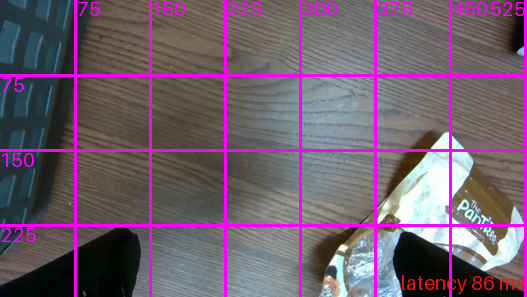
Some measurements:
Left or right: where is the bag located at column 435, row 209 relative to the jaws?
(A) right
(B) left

A

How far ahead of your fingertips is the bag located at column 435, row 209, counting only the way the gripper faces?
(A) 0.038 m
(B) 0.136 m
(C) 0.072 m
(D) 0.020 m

B

